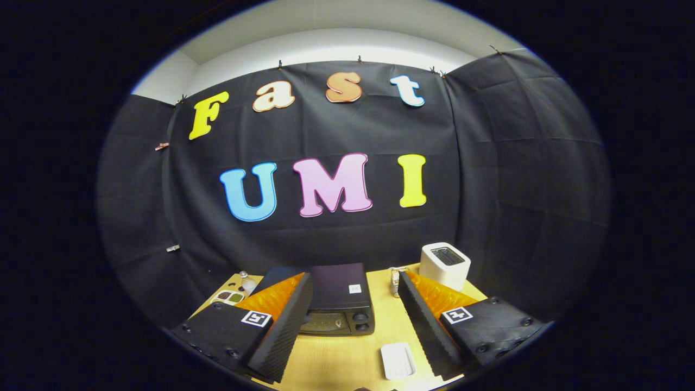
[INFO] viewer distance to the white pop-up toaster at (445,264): 483 mm
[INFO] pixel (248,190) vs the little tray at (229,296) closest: the little tray at (229,296)
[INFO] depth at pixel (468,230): 924 mm
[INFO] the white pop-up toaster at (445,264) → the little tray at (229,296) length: 883 mm
